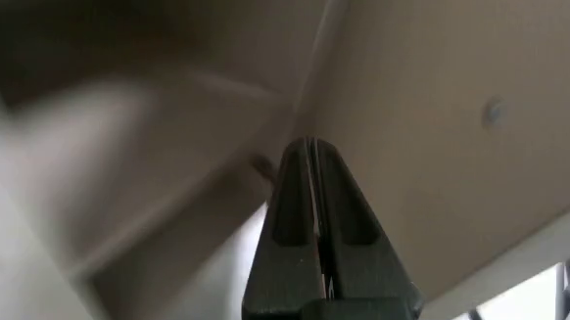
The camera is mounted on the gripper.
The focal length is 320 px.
[INFO] point x=11, y=307-to-point x=151, y=195 depth gap: 4.1 in.
[INFO] closer to viewer point x=132, y=156 vs point x=166, y=15: Point x=132, y=156.
[INFO] nearer of point x=61, y=167 and point x=178, y=1: Point x=61, y=167.
[INFO] measured depth of point x=200, y=60: 20.9 in.
[INFO] line length point x=200, y=60 to point x=11, y=307: 16.2 in.
[INFO] point x=151, y=195 to point x=178, y=1 dist: 13.6 in.
